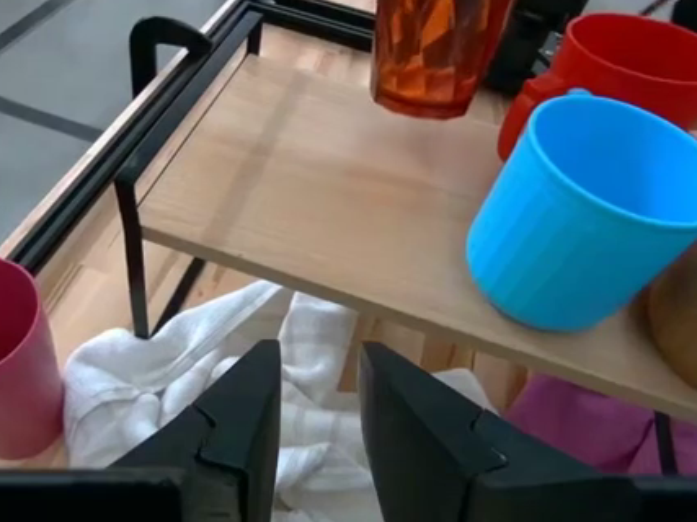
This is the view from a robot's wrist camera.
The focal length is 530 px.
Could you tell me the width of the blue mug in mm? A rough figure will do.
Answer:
82 mm
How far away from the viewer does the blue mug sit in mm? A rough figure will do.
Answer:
232 mm
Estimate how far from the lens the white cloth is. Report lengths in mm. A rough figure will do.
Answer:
370 mm
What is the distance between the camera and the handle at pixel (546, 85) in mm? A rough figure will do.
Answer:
283 mm
